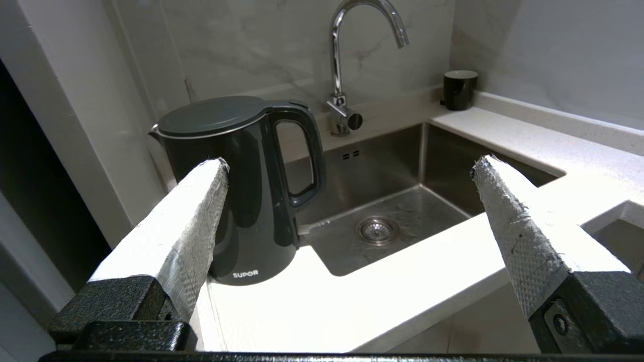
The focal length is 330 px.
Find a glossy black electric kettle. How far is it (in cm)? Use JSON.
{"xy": [241, 191], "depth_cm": 37.3}
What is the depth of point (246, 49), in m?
0.711
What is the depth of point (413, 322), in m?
0.382
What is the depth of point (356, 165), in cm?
86.3
